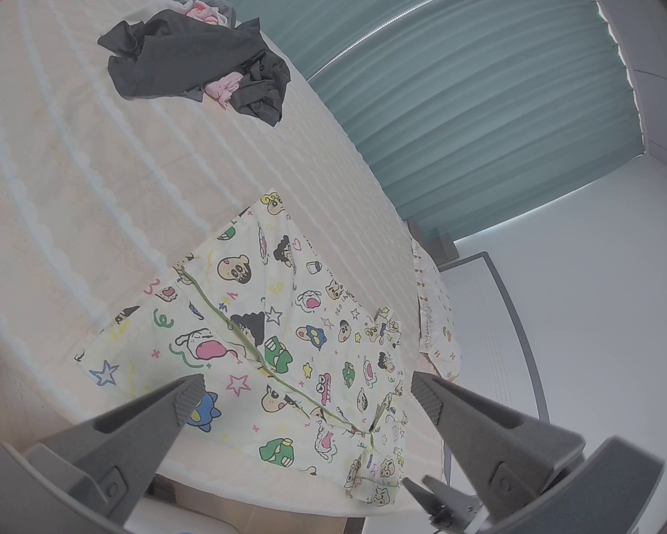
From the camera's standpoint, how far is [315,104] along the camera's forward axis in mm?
938

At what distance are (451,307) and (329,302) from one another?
1.177m

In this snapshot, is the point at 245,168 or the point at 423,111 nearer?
the point at 245,168

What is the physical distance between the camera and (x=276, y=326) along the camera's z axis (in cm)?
27.8

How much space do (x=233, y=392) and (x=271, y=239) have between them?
225 mm

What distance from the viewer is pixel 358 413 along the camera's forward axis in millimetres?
352

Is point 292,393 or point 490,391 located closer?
point 292,393

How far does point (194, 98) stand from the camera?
292mm

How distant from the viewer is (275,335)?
0.886ft

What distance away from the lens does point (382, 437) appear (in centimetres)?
40.6

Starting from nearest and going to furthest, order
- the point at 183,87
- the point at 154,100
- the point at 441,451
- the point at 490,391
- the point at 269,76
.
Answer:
the point at 154,100
the point at 183,87
the point at 269,76
the point at 441,451
the point at 490,391

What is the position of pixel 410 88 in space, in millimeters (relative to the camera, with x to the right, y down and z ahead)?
(531, -1157, 1185)

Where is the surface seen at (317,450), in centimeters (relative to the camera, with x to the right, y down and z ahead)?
(-1.6, 25.4, 25.0)

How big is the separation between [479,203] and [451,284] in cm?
75.1

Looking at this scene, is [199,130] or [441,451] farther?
[441,451]

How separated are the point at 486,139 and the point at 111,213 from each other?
1.918 metres

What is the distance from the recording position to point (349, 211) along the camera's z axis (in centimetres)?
68.0

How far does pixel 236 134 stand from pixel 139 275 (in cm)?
33.7

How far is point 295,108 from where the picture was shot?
0.678m

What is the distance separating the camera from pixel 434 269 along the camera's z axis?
3.970ft

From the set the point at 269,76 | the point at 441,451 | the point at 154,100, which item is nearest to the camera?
the point at 154,100

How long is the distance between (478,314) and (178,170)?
4.807 feet

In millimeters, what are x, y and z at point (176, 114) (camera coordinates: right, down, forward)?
(-242, -248, 254)
